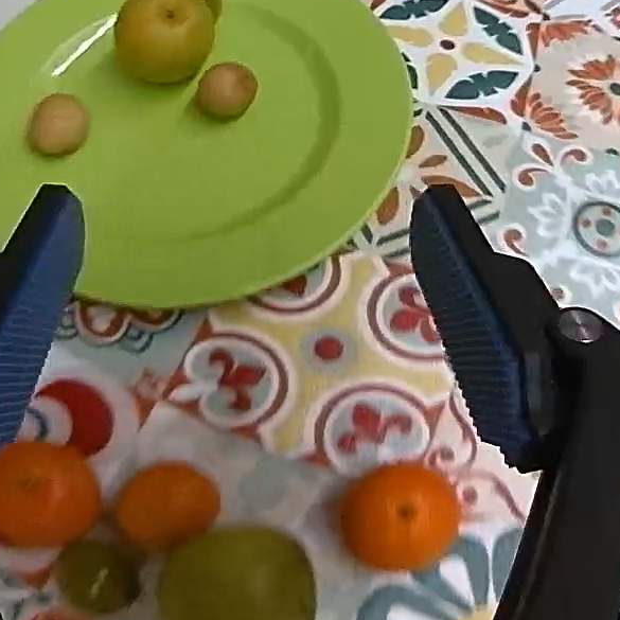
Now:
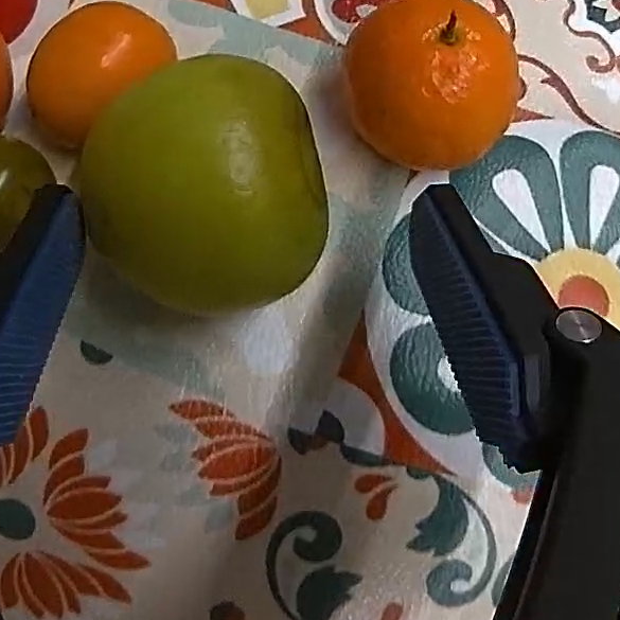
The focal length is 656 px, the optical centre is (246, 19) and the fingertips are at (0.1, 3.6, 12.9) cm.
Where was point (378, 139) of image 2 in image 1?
[357, 557]
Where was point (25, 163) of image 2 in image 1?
[117, 561]
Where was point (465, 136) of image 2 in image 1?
[420, 555]
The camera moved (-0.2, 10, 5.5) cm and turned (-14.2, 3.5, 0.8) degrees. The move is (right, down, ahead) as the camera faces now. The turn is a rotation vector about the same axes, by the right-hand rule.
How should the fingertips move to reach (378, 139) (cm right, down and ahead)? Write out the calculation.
Match in image 1: (357, 557)
Lens distortion: too large to triangulate
Depth by eye ~ 13.5 cm
Right of the camera = (x - centre x) * depth / focal length = (378 - 246) * 13.5 / 656 = 2.7 cm
Down from the camera = (y - centre y) * depth / focal length = (139 - 19) * 13.5 / 656 = 2.5 cm
From the fingertips = (right, down, depth) - fingertips = (2.7, 2.5, 13.5) - (0.1, 3.6, 12.9) = (2.6, -1.1, 0.6) cm
Is that point where the fingertips would close? maybe
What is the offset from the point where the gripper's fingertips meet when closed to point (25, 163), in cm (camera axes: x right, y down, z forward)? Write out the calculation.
Match in image 1: (117, 561)
Lens distortion: too large to triangulate
Depth by eye ~ 12.8 cm
Right of the camera ~ -4.6 cm
Down from the camera ~ 3.0 cm
From the fingertips = (right, down, depth) - fingertips = (-4.6, 3.0, 12.8) - (0.1, 3.6, 12.9) = (-4.7, -0.6, -0.1) cm
Is that point where the fingertips would close? maybe
